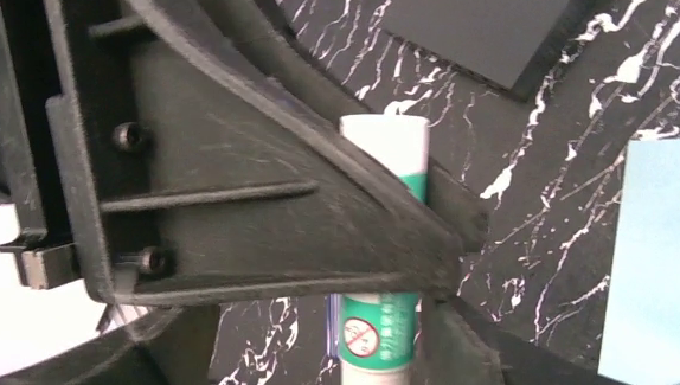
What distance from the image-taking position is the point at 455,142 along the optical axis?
40.9 centimetres

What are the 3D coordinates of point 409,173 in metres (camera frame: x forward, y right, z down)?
(0.115, 0.015, -0.004)

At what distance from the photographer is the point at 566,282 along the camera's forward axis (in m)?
0.32

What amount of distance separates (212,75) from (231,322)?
0.47 m

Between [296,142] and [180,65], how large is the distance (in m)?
0.03

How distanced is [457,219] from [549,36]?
0.28 metres

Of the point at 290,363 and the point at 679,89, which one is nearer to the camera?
the point at 679,89

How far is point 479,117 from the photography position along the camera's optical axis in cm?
40.1

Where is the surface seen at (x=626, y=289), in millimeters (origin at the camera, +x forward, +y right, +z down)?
(296, 169, 57)

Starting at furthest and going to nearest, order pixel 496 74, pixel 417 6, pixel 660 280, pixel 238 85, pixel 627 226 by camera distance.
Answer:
pixel 417 6 > pixel 496 74 > pixel 627 226 > pixel 660 280 > pixel 238 85

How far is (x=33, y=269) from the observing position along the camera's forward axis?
4.52 inches

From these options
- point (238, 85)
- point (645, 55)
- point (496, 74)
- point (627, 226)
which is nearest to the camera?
point (238, 85)

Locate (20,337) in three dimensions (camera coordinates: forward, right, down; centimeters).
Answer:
(67.0, -42.7, 19.3)

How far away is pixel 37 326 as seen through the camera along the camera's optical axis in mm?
679

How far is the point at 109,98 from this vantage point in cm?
11.7

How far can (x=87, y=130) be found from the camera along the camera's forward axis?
0.370 feet

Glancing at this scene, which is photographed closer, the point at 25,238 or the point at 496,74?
the point at 25,238

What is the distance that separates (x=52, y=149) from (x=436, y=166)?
3.66 inches

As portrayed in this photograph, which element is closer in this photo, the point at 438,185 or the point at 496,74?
the point at 438,185

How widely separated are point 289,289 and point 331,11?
1.634ft

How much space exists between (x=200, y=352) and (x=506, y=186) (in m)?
0.29

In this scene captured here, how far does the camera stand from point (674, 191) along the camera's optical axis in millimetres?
294

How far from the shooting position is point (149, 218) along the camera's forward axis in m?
0.12
